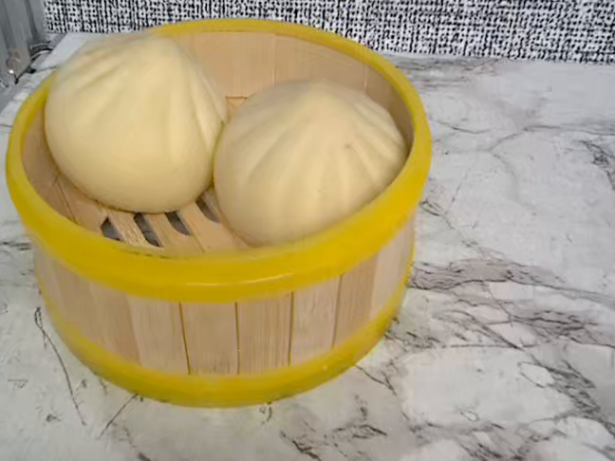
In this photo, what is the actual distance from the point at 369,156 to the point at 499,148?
0.475 ft

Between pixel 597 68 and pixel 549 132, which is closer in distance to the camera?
pixel 549 132

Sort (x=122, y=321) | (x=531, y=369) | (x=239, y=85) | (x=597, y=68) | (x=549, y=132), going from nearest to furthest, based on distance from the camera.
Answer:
1. (x=122, y=321)
2. (x=531, y=369)
3. (x=239, y=85)
4. (x=549, y=132)
5. (x=597, y=68)

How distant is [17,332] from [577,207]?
258mm

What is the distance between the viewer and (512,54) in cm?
46.1

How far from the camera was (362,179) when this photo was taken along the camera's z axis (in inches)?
8.91

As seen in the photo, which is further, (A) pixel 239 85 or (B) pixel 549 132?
(B) pixel 549 132

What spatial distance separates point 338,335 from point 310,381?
0.066 ft

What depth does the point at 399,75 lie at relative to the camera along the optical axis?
270mm

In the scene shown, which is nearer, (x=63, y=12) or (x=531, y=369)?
(x=531, y=369)

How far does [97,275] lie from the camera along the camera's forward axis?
0.638 ft

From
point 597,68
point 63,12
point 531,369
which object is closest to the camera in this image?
point 531,369

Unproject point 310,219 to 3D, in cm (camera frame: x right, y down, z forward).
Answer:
(0.0, -0.3, 22.3)

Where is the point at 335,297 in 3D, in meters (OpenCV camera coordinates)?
(0.008, 0.021, 0.215)

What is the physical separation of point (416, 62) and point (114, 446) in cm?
29.8

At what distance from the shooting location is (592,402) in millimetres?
239

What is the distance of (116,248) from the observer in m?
0.192

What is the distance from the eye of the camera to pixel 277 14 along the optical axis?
0.463 m

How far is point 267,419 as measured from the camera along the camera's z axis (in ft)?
0.739

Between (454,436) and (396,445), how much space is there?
2.0 centimetres

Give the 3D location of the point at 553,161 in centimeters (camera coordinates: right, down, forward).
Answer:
(12.2, -3.2, 34.4)

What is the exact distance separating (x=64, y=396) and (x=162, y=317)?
0.061 meters

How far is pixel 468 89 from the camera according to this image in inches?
15.52
